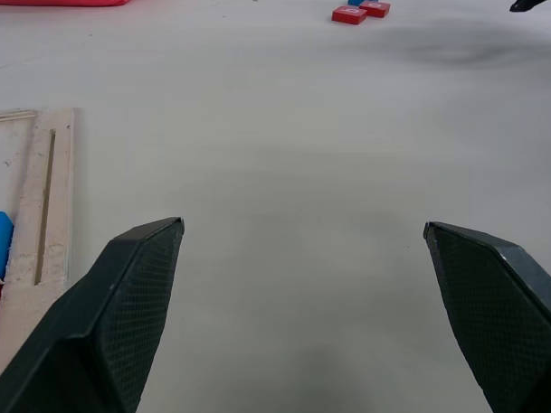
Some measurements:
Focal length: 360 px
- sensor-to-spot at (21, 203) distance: 0.158 meters
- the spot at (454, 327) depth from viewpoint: 0.086 meters
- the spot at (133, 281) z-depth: 0.067 meters
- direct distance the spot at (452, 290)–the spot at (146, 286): 0.072 meters
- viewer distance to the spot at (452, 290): 0.087 meters
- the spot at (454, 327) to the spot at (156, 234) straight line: 0.075 meters
